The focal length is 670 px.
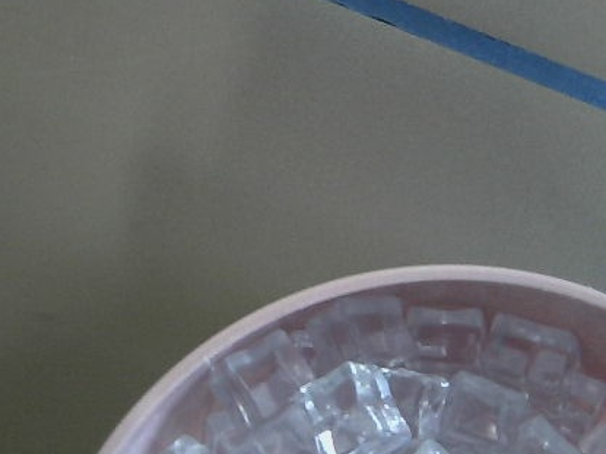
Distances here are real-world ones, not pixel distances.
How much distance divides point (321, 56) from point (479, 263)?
3.91 inches

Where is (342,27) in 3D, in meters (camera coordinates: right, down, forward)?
(0.015, -0.076, 0.255)

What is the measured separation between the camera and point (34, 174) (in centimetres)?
25.2

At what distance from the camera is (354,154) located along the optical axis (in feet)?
0.844

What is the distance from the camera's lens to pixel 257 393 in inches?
8.01

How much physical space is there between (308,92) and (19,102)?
0.358 feet

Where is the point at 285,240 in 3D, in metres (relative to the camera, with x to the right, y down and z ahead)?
(-0.007, 0.005, 0.257)

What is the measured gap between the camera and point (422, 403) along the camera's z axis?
21.0cm

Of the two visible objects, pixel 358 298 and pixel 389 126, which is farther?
pixel 389 126

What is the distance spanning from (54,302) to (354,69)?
144 millimetres

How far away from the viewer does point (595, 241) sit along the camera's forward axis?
0.263m

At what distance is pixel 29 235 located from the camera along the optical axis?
253 mm

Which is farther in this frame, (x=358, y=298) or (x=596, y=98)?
(x=596, y=98)

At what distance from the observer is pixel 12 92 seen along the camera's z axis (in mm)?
250

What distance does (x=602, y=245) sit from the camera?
263 millimetres

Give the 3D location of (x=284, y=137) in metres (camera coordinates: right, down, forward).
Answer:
(-0.007, -0.034, 0.256)

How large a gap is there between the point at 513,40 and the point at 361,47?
0.190ft

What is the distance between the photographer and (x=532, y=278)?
161mm

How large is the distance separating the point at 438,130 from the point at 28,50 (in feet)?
0.518

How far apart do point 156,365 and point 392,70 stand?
0.144 meters
